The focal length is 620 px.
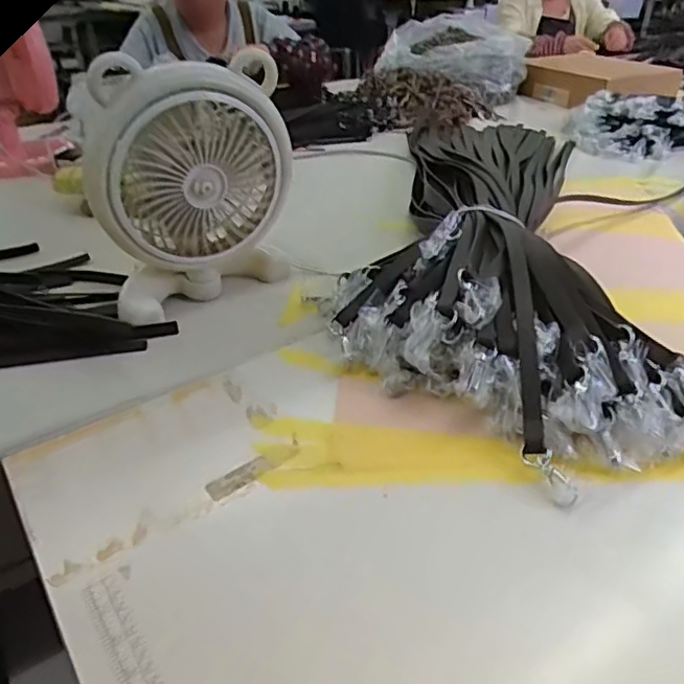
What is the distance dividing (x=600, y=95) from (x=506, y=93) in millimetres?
359

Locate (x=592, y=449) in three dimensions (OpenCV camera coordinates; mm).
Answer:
(201, 86, 498)

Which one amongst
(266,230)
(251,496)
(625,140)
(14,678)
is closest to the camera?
(251,496)

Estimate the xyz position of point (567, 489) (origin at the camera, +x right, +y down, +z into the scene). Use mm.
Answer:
(167, 110, 462)

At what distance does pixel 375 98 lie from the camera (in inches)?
60.46

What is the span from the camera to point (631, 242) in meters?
0.852

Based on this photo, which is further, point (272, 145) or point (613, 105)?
point (613, 105)

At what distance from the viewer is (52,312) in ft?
2.049

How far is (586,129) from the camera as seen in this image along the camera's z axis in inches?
51.54

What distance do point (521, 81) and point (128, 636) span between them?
1.724 metres

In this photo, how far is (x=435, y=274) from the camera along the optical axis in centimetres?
62.1

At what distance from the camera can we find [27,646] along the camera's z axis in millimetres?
623

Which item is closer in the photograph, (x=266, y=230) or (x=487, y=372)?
(x=487, y=372)

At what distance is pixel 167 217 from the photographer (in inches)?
29.74

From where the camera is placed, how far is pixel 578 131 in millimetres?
1322

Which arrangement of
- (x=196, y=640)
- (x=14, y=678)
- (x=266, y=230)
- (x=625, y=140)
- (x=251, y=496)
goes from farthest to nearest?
1. (x=625, y=140)
2. (x=266, y=230)
3. (x=14, y=678)
4. (x=251, y=496)
5. (x=196, y=640)

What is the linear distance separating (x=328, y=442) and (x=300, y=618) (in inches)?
5.70

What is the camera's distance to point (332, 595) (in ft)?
1.418

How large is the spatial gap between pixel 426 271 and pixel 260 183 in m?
0.281

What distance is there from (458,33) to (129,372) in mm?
1755

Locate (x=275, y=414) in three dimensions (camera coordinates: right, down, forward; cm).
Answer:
(-6.0, 6.6, 56.3)

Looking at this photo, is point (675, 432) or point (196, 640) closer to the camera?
point (196, 640)

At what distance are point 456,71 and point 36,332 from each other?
1.407 meters
